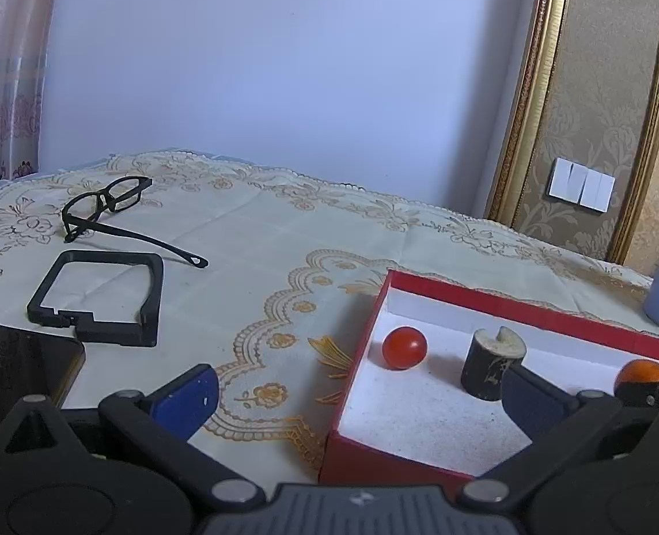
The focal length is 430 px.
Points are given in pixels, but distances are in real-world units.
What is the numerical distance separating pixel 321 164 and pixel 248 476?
880 millimetres

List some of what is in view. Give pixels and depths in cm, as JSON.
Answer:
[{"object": "cream embroidered tablecloth", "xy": [269, 221], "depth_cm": 48.0}]

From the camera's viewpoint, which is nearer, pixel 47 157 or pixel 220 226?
pixel 220 226

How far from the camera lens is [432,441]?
20.4cm

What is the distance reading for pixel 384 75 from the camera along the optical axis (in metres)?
0.900

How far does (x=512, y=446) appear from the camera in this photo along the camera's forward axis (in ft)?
0.673

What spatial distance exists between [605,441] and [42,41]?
1.355 metres

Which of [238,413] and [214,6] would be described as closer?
[238,413]

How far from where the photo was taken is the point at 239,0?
85.1 cm

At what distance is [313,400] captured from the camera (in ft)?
0.722

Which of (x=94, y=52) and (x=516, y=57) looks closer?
(x=516, y=57)

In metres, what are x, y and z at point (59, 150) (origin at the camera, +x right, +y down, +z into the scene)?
(-0.766, -0.323, 1.005)

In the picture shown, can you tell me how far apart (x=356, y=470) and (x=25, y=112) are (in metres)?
1.277

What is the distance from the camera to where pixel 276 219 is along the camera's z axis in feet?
1.609

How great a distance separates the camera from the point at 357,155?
97.0 centimetres

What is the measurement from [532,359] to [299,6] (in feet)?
2.955

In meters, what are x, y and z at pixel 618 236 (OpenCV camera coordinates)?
(0.712, -0.075, 0.888)

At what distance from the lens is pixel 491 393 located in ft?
0.781
